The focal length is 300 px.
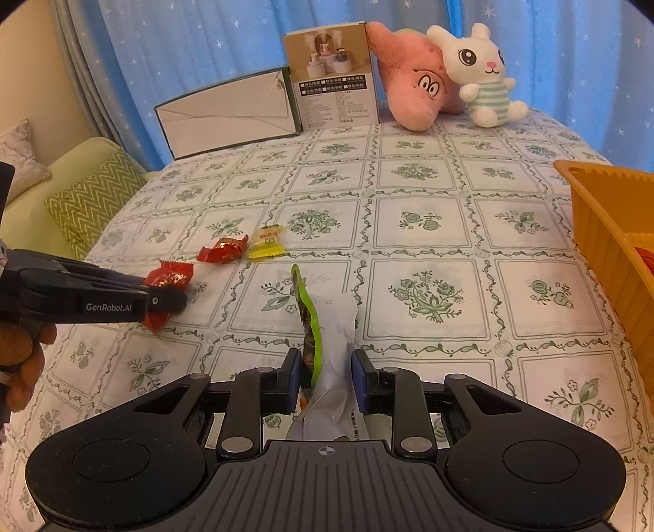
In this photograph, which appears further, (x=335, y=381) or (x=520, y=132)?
(x=520, y=132)

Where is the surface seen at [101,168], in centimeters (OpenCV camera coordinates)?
(-89.5, -45.8, 91.6)

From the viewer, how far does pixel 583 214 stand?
0.174 metres

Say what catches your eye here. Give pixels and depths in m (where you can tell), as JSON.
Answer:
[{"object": "green-edged snack packet", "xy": [311, 323], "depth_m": 0.138}, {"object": "white wrapper", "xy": [337, 348], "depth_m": 0.136}, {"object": "orange basket", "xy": [605, 229]}, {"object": "green zigzag cushion", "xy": [92, 201], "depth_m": 0.869}]

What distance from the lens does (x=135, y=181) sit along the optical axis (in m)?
1.012

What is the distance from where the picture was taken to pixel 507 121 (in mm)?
392

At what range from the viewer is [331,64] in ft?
1.301

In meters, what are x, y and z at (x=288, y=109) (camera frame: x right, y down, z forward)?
(-0.062, -0.286, 0.447)

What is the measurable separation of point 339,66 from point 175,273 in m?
0.401

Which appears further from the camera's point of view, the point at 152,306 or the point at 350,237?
the point at 350,237

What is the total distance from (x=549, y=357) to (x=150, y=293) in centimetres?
27.2

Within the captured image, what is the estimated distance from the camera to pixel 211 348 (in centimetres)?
21.1

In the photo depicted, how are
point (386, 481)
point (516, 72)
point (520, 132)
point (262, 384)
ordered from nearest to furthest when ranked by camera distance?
1. point (386, 481)
2. point (262, 384)
3. point (520, 132)
4. point (516, 72)

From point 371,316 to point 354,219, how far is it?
11.3 cm

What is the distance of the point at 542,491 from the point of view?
0.035 metres

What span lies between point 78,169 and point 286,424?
132.1 centimetres

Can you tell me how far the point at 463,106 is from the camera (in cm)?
45.8

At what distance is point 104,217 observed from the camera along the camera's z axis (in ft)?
2.963
